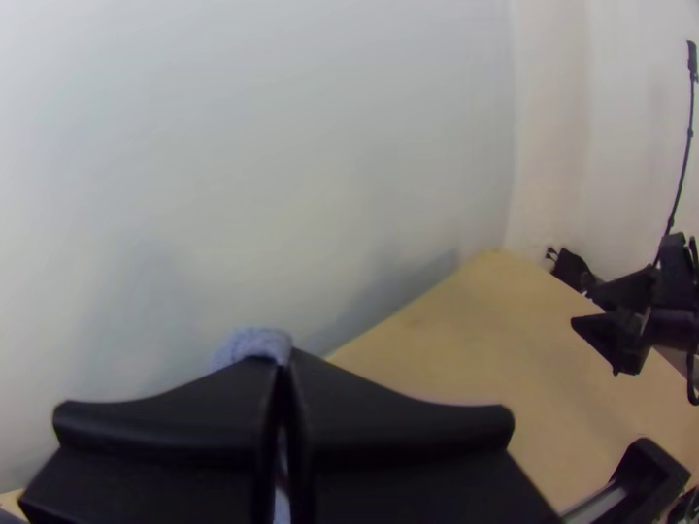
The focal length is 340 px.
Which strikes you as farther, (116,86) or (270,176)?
(270,176)

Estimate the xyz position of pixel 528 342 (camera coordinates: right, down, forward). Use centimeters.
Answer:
(31.3, 13.1, 50.5)

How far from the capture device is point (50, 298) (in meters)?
0.317

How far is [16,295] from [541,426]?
0.756 m

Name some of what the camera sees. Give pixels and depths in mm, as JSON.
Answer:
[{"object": "wall", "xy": [228, 145], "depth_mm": 401}]

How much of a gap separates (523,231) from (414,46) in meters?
0.716

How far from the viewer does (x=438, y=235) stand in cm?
77.8

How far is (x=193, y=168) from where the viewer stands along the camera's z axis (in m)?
0.384

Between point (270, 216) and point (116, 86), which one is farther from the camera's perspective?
point (270, 216)

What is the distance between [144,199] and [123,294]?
143 millimetres

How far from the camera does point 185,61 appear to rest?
0.315m

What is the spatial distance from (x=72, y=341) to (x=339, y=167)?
50.2 cm

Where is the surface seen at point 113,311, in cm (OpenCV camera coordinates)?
(-33.3, 7.1, 38.7)

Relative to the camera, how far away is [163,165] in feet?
1.170

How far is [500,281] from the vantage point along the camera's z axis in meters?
0.628

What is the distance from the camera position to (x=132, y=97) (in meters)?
0.295

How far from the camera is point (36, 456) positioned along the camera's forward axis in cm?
35.6

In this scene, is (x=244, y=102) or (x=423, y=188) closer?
(x=244, y=102)
